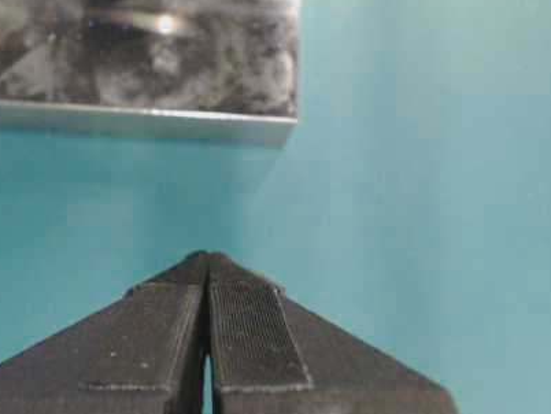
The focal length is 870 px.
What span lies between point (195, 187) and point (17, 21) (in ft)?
0.235

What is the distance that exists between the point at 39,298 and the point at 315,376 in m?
0.182

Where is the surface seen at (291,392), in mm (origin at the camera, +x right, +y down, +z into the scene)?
(2, 18, 84)

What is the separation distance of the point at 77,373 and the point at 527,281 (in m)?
0.212

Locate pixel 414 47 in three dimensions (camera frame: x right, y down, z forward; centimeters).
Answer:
(4.5, -5.2, 29.1)

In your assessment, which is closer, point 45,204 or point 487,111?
point 45,204

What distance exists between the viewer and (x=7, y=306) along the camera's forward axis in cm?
25.3

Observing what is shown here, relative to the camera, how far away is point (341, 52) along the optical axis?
28.7 centimetres

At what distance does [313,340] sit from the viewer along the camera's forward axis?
10.3cm

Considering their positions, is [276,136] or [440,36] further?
[440,36]

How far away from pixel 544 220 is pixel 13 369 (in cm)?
22.2

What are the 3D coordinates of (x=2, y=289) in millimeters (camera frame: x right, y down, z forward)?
(-81, 25, 254)

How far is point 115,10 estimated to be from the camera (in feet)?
0.845

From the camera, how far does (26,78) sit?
24.9 centimetres

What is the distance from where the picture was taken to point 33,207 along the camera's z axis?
0.261 meters

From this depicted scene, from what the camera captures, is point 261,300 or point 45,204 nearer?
point 261,300

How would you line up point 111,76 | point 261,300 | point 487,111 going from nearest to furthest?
point 261,300, point 111,76, point 487,111

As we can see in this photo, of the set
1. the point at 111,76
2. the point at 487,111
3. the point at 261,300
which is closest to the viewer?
the point at 261,300

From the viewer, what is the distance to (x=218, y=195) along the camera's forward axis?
0.270 metres

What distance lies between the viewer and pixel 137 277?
0.854 feet

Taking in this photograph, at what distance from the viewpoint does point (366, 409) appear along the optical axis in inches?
3.25

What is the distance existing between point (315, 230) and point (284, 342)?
0.169 meters
